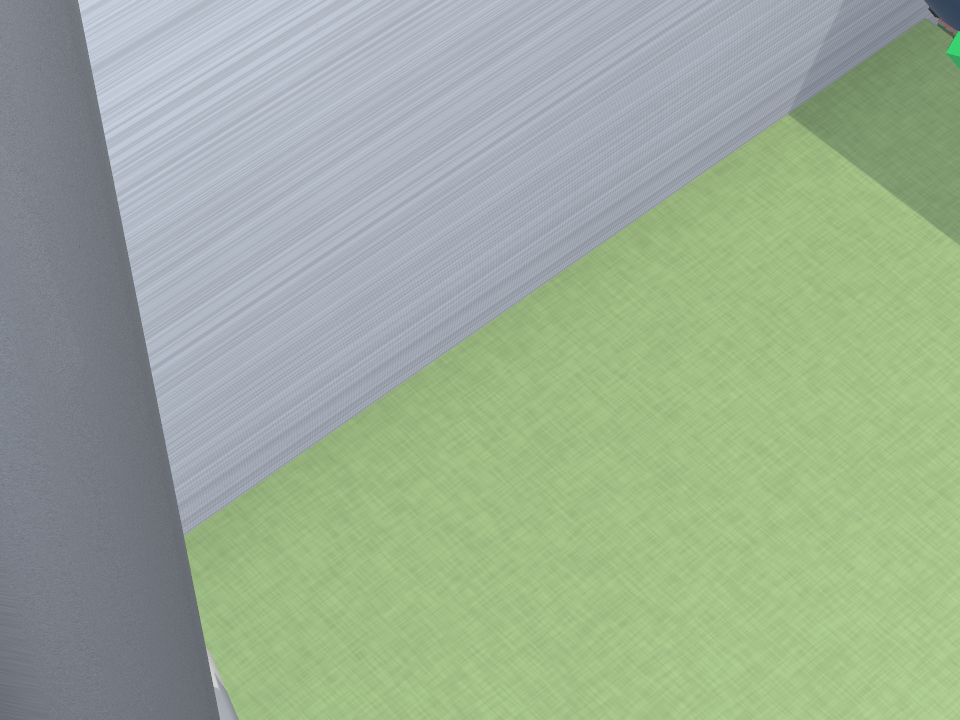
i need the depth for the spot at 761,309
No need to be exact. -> I'd estimate 1206 millimetres.
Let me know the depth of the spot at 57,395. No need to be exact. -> That's 622 millimetres.
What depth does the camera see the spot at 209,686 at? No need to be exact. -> 800 millimetres or so.
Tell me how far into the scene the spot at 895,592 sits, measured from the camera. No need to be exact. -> Depth: 1111 millimetres.
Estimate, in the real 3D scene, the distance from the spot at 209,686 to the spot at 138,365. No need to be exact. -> It's about 175 millimetres.
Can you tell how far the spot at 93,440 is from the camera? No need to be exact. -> Looks like 644 millimetres.
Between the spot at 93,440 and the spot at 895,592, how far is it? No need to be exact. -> Somewhere around 548 millimetres.
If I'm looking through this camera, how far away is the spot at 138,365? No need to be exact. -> Its depth is about 655 millimetres.
